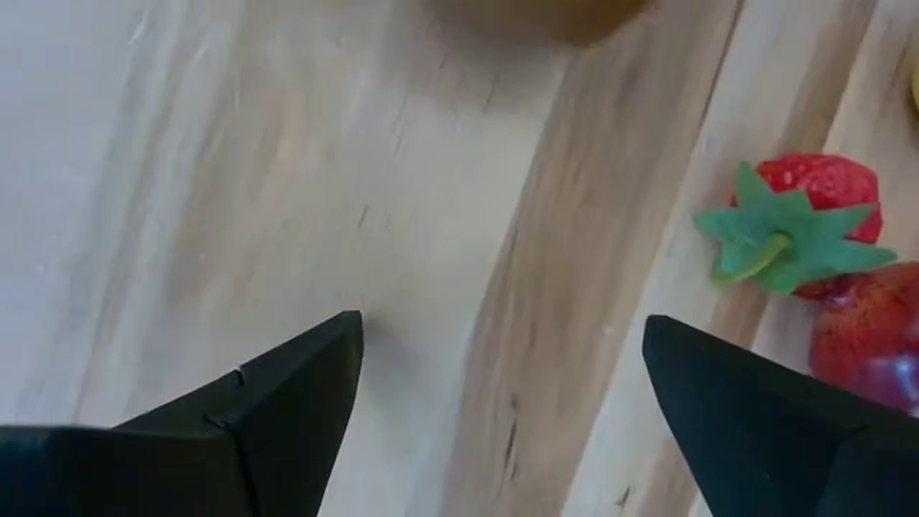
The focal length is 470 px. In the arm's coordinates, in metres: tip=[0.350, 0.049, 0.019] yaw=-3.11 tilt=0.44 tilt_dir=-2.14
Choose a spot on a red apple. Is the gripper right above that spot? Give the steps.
Red apple: at (869, 354)
Spot straight below the gripper: (492, 337)
Error right in the image: about 0.094 m
Error up in the image: about -0.005 m
Image right, in the arm's axes = (cos(yaw), sin(yaw)) = (cos(-3.11), sin(-3.11)) = (-1.000, -0.032)
Image up, in the arm's axes = (-sin(yaw), cos(yaw)) = (0.032, -1.000)
Move = error right * image right + error up * image up = 0.094 * (-1.000, -0.032) + (-0.005) * (0.032, -1.000) = (-0.094, 0.002) m
Target = tip + move = (0.350, 0.049) + (-0.094, 0.002) = (0.256, 0.051) m
Length of the move = sqrt((-0.094)^2 + 0.002^2) = 0.094 m
Lined up (within 0.02 m)? 0.094 >= 0.02, so no
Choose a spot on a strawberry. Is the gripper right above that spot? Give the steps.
Strawberry: at (804, 214)
Spot straight below the gripper: (492, 337)
Error right in the image: about 0.068 m
Error up in the image: about 0.030 m
Image right, in the arm's axes = (cos(yaw), sin(yaw)) = (cos(-3.11), sin(-3.11)) = (-1.000, -0.032)
Image up, in the arm's axes = (-sin(yaw), cos(yaw)) = (0.032, -1.000)
Move = error right * image right + error up * image up = 0.068 * (-1.000, -0.032) + 0.030 * (0.032, -1.000) = (-0.067, -0.032) m
Target = tip + move = (0.350, 0.049) + (-0.067, -0.032) = (0.283, 0.017) m
Length of the move = sqrt((-0.067)^2 + (-0.032)^2) = 0.074 m
Lined up (within 0.02 m)? 0.074 >= 0.02, so no
